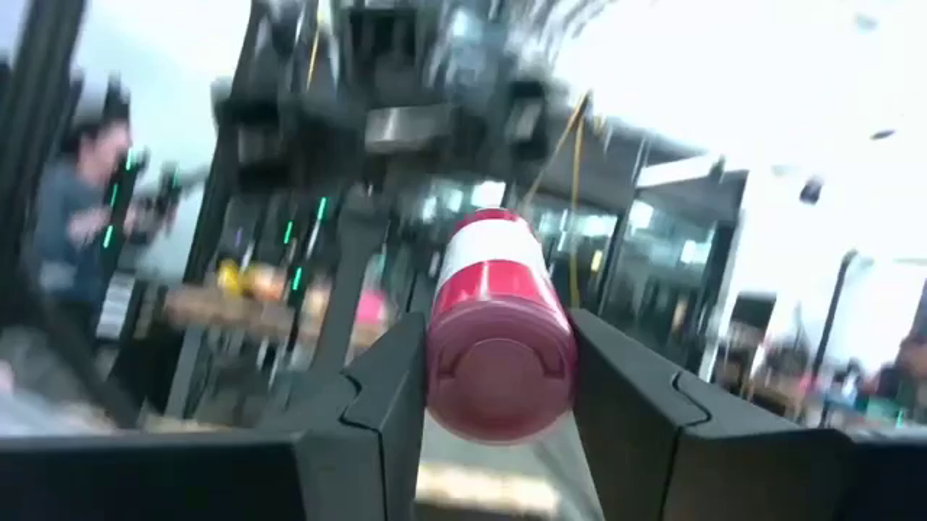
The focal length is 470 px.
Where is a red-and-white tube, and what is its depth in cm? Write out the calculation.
Position in the image: (500, 335)
Edges: (429, 325), (568, 325)
Size in pixels = 568 − 429 = 139 px
Actual size ≈ 2.7 cm
Depth = focal length × actual size / size in pixels = 470 × 2.7 / 139 = 9.1 cm
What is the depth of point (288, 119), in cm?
24.3
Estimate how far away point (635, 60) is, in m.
3.597
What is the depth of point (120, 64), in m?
3.033
